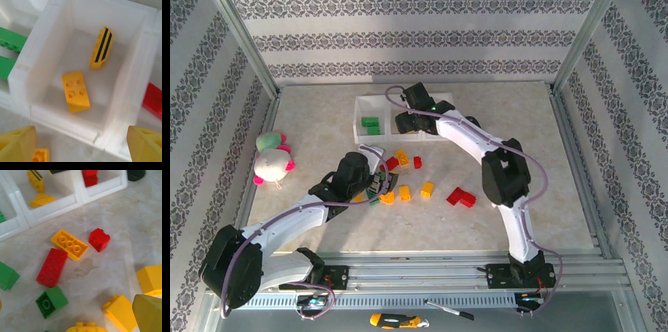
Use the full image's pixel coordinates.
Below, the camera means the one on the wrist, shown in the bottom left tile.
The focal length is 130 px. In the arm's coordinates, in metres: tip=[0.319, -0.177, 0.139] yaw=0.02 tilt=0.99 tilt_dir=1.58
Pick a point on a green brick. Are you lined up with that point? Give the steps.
Green brick: at (51, 301)
Where the gripper would land if lowered vertically: (64, 316)
Gap right in the picture: about -0.019 m
Gap up in the picture: about 0.015 m
Picture right, in the arm's axes = (cos(yaw), sin(yaw)) = (cos(0.02), sin(0.02)) = (1.000, 0.020)
Picture up, in the arm's axes = (-sin(yaw), cos(yaw)) = (-0.020, 1.000)
Move = gap right * picture right + gap up * picture up = -0.019 * (1.000, 0.020) + 0.015 * (-0.020, 1.000) = (-0.019, 0.015) m
Goal = tip + move = (0.319, -0.177) + (-0.019, 0.015) = (0.300, -0.162) m
Distance to move = sqrt((-0.019)^2 + 0.015^2) = 0.024 m
Lined up (within 0.02 m)? 0.024 >= 0.02, so no
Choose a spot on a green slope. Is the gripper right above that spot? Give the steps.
Green slope: at (5, 275)
Where the gripper would land if lowered vertically: (64, 316)
Gap right in the picture: about -0.094 m
Gap up in the picture: about 0.054 m
Picture right, in the arm's axes = (cos(yaw), sin(yaw)) = (cos(0.02), sin(0.02)) = (1.000, 0.020)
Picture up, in the arm's axes = (-sin(yaw), cos(yaw)) = (-0.020, 1.000)
Move = gap right * picture right + gap up * picture up = -0.094 * (1.000, 0.020) + 0.054 * (-0.020, 1.000) = (-0.095, 0.052) m
Goal = tip + move = (0.319, -0.177) + (-0.095, 0.052) = (0.224, -0.125) m
Distance to move = sqrt((-0.095)^2 + 0.052^2) = 0.108 m
Lined up (within 0.02 m)? 0.108 >= 0.02, so no
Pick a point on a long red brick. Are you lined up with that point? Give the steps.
Long red brick: at (52, 267)
Where the gripper would land if lowered vertically: (64, 316)
Gap right in the picture: about -0.022 m
Gap up in the picture: about 0.071 m
Picture right, in the arm's axes = (cos(yaw), sin(yaw)) = (cos(0.02), sin(0.02)) = (1.000, 0.020)
Picture up, in the arm's axes = (-sin(yaw), cos(yaw)) = (-0.020, 1.000)
Move = gap right * picture right + gap up * picture up = -0.022 * (1.000, 0.020) + 0.071 * (-0.020, 1.000) = (-0.023, 0.071) m
Goal = tip + move = (0.319, -0.177) + (-0.023, 0.071) = (0.296, -0.106) m
Distance to move = sqrt((-0.023)^2 + 0.071^2) = 0.075 m
Lined up (within 0.02 m)? 0.075 >= 0.02, so no
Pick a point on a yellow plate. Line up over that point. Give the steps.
Yellow plate: at (70, 244)
Where the gripper would land if lowered vertically: (64, 316)
Gap right in the picture: about 0.007 m
Gap up in the picture: about 0.118 m
Picture right, in the arm's axes = (cos(yaw), sin(yaw)) = (cos(0.02), sin(0.02)) = (1.000, 0.020)
Picture up, in the arm's axes = (-sin(yaw), cos(yaw)) = (-0.020, 1.000)
Move = gap right * picture right + gap up * picture up = 0.007 * (1.000, 0.020) + 0.118 * (-0.020, 1.000) = (0.005, 0.118) m
Goal = tip + move = (0.319, -0.177) + (0.005, 0.118) = (0.324, -0.059) m
Distance to move = sqrt(0.005^2 + 0.118^2) = 0.118 m
Lined up to begin with (within 0.02 m)? 0.118 >= 0.02, so no
